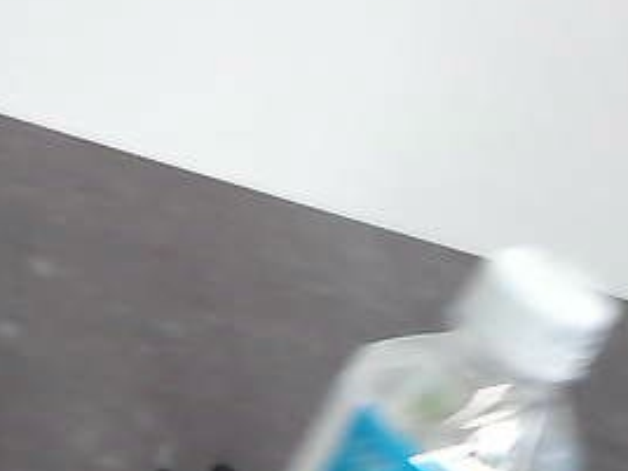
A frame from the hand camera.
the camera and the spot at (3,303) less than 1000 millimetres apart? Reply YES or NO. YES
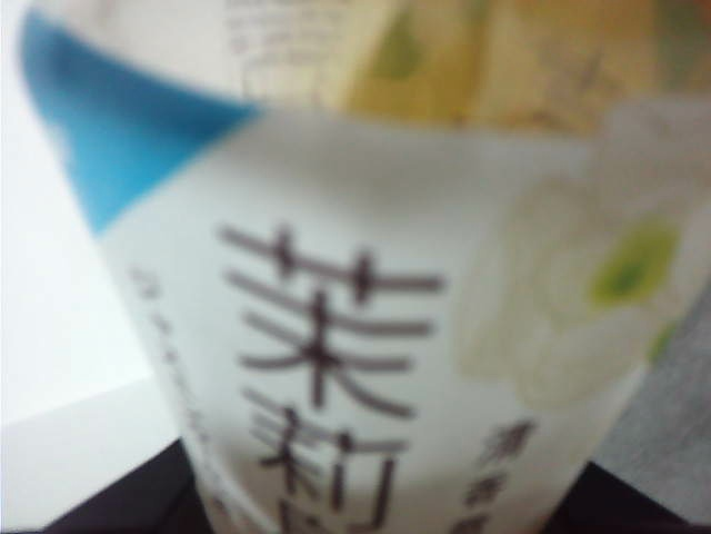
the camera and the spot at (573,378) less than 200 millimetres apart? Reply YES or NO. YES
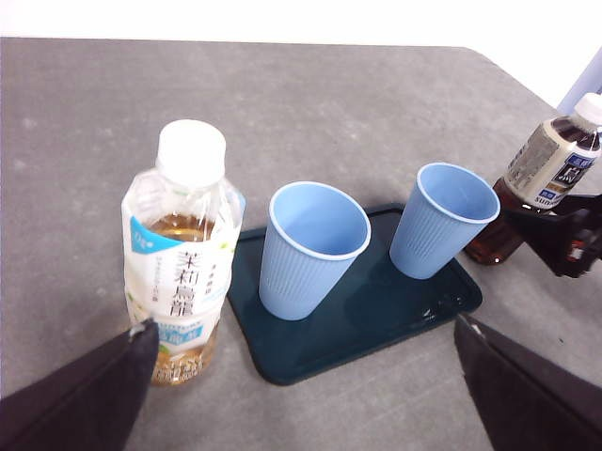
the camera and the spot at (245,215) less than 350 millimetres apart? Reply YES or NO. NO
